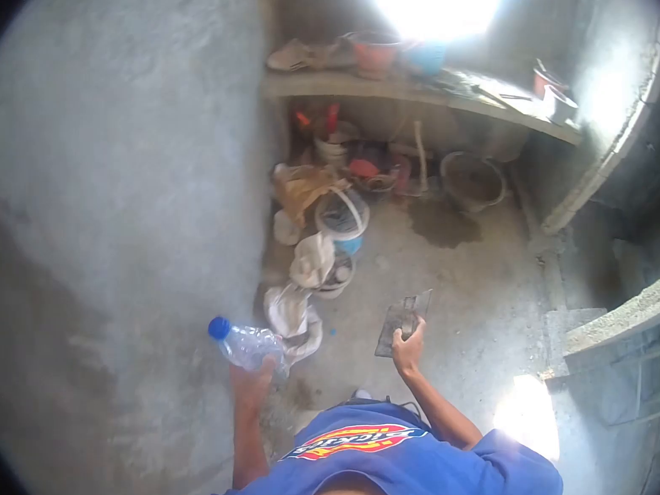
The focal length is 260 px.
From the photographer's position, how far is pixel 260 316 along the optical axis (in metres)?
1.520

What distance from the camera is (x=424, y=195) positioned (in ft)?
6.177

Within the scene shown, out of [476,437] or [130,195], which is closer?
[476,437]

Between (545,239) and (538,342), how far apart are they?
850 mm

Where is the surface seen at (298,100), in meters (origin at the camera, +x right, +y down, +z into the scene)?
(-0.236, -1.061, 1.666)

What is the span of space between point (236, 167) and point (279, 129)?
688 millimetres

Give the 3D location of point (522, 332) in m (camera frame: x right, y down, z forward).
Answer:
(1.276, 0.574, 1.316)

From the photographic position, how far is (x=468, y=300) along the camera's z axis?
4.837 ft

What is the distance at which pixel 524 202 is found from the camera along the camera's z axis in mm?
1648

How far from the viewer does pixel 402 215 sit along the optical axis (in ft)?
6.111

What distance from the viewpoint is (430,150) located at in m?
1.864

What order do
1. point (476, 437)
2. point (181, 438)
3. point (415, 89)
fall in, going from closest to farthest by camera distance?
point (476, 437), point (181, 438), point (415, 89)

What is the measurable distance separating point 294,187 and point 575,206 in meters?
2.128

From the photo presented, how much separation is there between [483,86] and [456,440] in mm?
1567

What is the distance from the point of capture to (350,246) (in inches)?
60.76

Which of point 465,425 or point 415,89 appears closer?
point 465,425

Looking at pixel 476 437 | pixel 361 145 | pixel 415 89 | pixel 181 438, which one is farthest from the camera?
pixel 361 145

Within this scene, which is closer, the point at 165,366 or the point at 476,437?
the point at 476,437

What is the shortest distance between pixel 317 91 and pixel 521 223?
1787 mm

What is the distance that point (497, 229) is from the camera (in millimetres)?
1676

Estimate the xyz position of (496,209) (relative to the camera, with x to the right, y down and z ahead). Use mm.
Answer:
(1290, -294, 1717)

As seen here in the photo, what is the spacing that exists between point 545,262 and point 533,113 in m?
1.171

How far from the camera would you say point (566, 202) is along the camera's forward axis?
1375 mm
